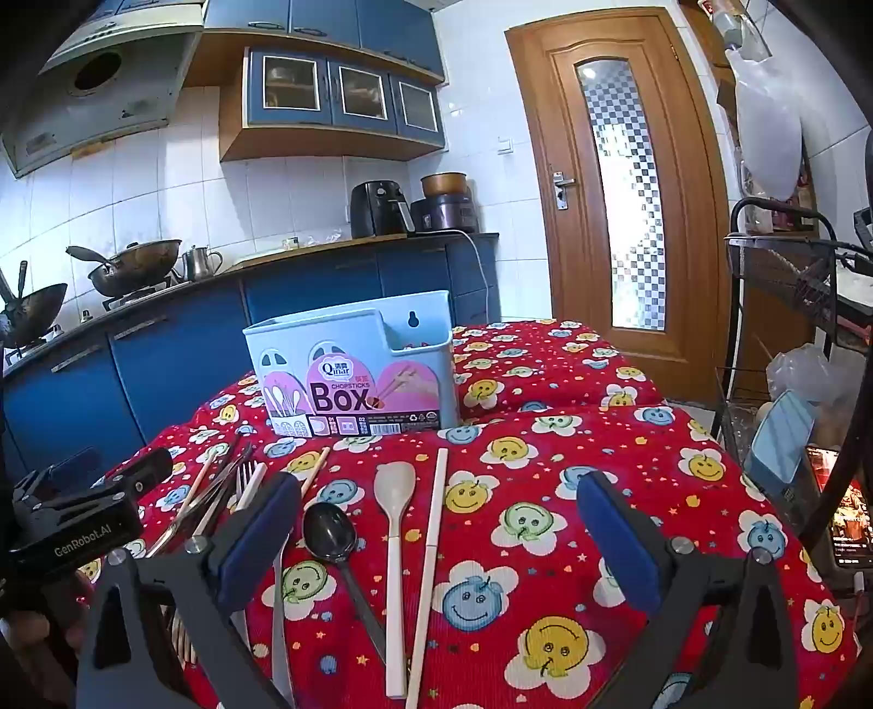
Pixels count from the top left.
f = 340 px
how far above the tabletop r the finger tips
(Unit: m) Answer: ~0.056 metres.
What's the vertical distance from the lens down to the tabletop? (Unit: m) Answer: ~0.136 metres.
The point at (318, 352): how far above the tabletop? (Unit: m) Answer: ~0.075 metres.
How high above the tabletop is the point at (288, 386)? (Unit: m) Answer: ~0.049 metres.
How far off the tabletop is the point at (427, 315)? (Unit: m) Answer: ~0.082 metres.
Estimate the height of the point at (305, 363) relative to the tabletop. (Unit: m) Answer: ~0.068 metres.
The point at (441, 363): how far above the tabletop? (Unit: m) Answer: ~0.052 metres.
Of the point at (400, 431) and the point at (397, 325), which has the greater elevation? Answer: The point at (397, 325).
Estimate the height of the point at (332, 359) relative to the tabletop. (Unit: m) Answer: ~0.069 metres.
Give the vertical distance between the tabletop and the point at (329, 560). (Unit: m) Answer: ~0.000 metres.
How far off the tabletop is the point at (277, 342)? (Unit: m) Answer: ~0.089 metres.
